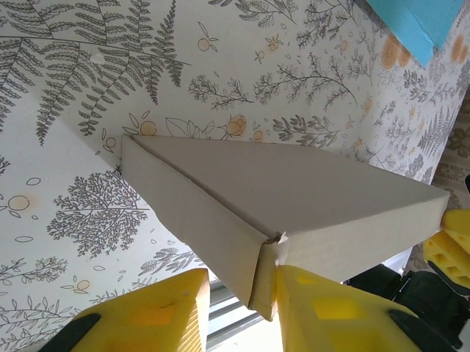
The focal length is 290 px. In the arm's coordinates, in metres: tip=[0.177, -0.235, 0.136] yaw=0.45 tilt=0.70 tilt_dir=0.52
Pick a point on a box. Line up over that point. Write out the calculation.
Box: at (255, 207)
Spot straight below the gripper: (231, 270)
Gap right in the picture ≈ 0.016 m
Gap up in the picture ≈ 0.017 m
Picture right, in the arm's axes = (cos(yaw), sin(yaw)) = (cos(0.45), sin(0.45)) = (0.900, 0.435)
Picture up, in the arm's axes = (-sin(yaw), cos(yaw)) = (-0.435, 0.900)
Move = gap right × picture right + gap up × picture up = 0.016 × (0.900, 0.435) + 0.017 × (-0.435, 0.900) = (0.007, 0.022) m
Goal = tip + move = (0.177, -0.235) + (0.007, 0.022) = (0.184, -0.213) m
Distance to move = √(0.007² + 0.022²) = 0.023 m
Lined up to begin with (within 0.02 m)? 0.023 ≥ 0.02, so no
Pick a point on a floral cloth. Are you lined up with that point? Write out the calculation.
Floral cloth: at (304, 72)
Spot straight below the gripper: (231, 270)
Gap right in the picture ≈ 0.174 m
Gap up in the picture ≈ 0.052 m
Picture right, in the arm's axes = (cos(yaw), sin(yaw)) = (cos(0.45), sin(0.45)) = (0.900, 0.435)
Picture up, in the arm's axes = (-sin(yaw), cos(yaw)) = (-0.435, 0.900)
Move = gap right × picture right + gap up × picture up = 0.174 × (0.900, 0.435) + 0.052 × (-0.435, 0.900) = (0.134, 0.122) m
Goal = tip + move = (0.177, -0.235) + (0.134, 0.122) = (0.311, -0.113) m
Distance to move = √(0.134² + 0.122²) = 0.181 m
Lined up (within 0.02 m)? 0.181 ≥ 0.02, so no
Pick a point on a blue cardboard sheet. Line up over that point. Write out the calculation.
Blue cardboard sheet: at (420, 23)
Spot straight below the gripper: (231, 270)
Gap right in the picture ≈ 0.352 m
Gap up in the picture ≈ 0.097 m
Picture right, in the arm's axes = (cos(yaw), sin(yaw)) = (cos(0.45), sin(0.45)) = (0.900, 0.435)
Picture up, in the arm's axes = (-sin(yaw), cos(yaw)) = (-0.435, 0.900)
Move = gap right × picture right + gap up × picture up = 0.352 × (0.900, 0.435) + 0.097 × (-0.435, 0.900) = (0.275, 0.240) m
Goal = tip + move = (0.177, -0.235) + (0.275, 0.240) = (0.452, 0.005) m
Distance to move = √(0.275² + 0.240²) = 0.365 m
Lined up to begin with (within 0.02 m)? 0.365 ≥ 0.02, so no
